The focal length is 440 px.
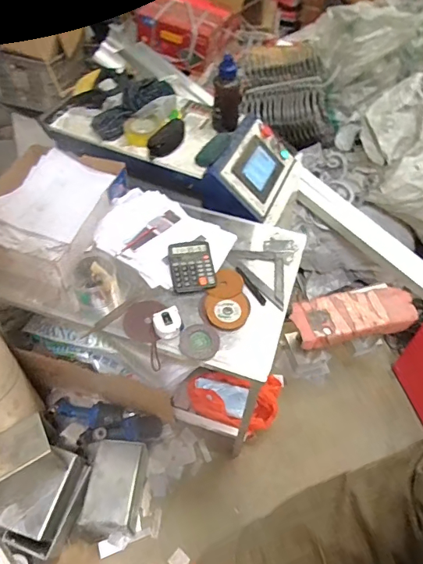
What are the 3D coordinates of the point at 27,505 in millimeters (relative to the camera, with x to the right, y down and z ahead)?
(-511, 620, 1223)

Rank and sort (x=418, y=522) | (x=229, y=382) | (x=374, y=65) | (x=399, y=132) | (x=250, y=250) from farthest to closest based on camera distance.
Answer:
1. (x=374, y=65)
2. (x=399, y=132)
3. (x=229, y=382)
4. (x=250, y=250)
5. (x=418, y=522)

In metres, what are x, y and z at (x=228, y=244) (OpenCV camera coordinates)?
(0.047, -0.105, 1.244)

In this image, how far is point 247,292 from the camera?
1.141m

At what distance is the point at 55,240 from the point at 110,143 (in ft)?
1.319

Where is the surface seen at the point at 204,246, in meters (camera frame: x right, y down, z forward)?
(-0.020, -0.098, 1.208)

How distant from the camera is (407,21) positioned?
168.5cm

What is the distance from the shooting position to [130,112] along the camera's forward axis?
136.7cm

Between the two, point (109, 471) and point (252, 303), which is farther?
point (109, 471)

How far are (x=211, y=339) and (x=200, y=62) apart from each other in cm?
155.8

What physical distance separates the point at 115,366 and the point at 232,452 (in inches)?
19.05

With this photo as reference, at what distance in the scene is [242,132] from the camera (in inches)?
55.85

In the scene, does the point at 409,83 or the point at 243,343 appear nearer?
the point at 243,343

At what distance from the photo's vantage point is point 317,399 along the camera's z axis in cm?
161.4

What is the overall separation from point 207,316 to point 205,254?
0.619ft

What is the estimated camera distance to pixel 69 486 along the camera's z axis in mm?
1290

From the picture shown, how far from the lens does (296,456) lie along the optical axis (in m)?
1.512

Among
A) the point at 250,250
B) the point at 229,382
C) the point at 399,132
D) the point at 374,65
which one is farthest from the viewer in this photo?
the point at 374,65

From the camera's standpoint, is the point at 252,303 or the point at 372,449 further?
the point at 372,449

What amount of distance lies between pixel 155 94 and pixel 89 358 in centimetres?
88.0

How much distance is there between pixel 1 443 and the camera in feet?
3.900

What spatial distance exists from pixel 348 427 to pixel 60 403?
100.8 centimetres

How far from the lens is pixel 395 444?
1.548m
